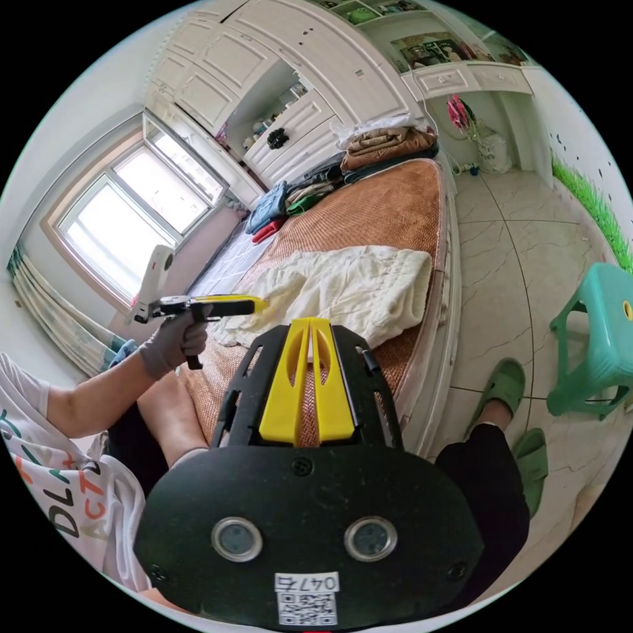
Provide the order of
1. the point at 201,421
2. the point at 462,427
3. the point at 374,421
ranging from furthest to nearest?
the point at 462,427
the point at 201,421
the point at 374,421

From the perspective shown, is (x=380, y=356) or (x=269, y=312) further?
(x=269, y=312)

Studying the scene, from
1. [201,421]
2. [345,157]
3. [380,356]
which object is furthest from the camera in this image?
[345,157]

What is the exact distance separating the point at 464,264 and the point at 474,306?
23.0cm

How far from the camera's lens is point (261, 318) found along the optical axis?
336 mm

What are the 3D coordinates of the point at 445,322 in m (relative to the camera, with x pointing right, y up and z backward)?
(0.152, -0.006, -0.192)

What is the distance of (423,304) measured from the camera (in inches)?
6.58

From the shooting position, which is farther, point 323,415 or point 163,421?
point 163,421

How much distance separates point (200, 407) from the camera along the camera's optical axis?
304 mm

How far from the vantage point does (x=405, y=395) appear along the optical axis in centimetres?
13.4

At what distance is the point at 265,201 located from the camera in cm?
88.4

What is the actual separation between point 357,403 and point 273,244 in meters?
0.732

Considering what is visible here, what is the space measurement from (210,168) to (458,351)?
2329 mm

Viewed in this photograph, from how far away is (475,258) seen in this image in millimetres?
652

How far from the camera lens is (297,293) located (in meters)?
0.314

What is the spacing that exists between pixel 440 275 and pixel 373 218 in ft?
0.733

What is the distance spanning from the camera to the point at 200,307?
0.241 m

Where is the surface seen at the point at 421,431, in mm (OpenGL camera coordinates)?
(102, -112, -146)

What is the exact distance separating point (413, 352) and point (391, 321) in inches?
1.45

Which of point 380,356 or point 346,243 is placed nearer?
point 380,356

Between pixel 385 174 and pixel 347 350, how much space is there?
26.05 inches

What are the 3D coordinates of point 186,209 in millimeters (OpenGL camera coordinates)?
(-1543, 1281, -1729)

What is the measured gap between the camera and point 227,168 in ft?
4.436
